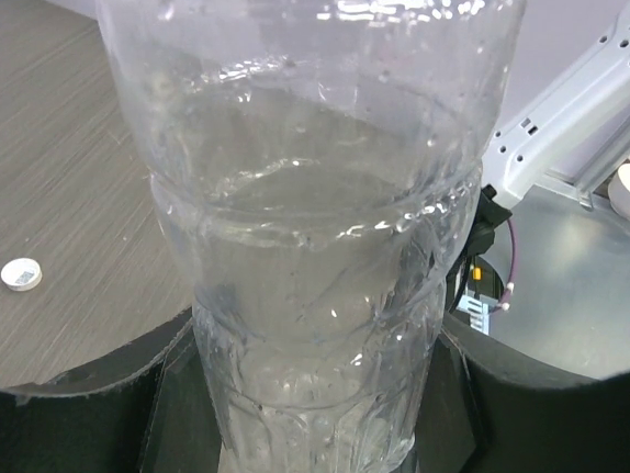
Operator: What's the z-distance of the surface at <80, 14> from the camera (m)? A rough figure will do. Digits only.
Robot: 0.72
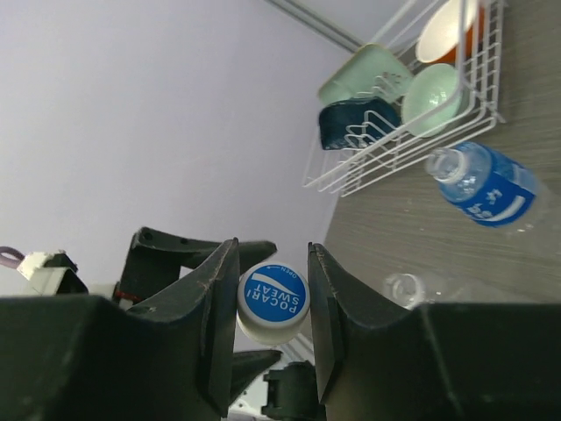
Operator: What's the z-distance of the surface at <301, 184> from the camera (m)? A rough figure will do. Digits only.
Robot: 0.87
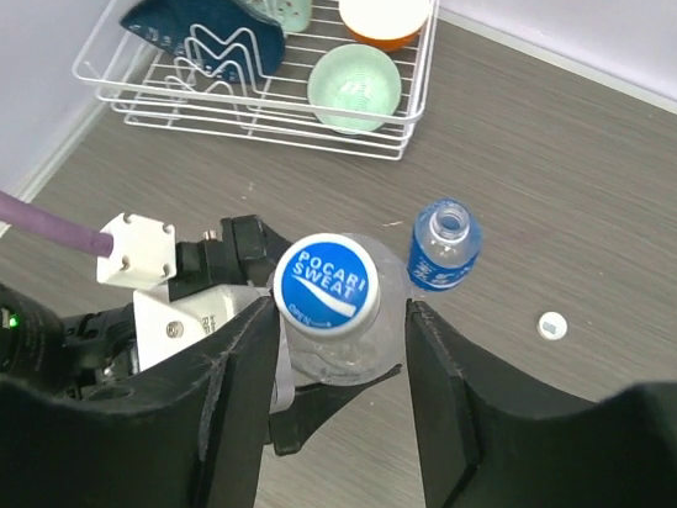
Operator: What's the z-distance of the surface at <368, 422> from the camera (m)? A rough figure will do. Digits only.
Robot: 0.52
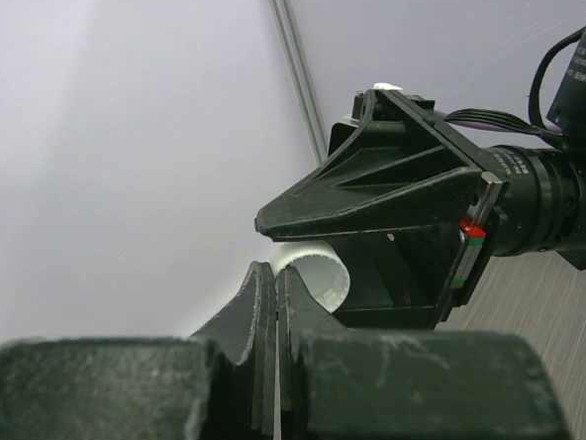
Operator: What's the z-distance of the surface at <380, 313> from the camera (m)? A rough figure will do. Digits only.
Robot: 0.17
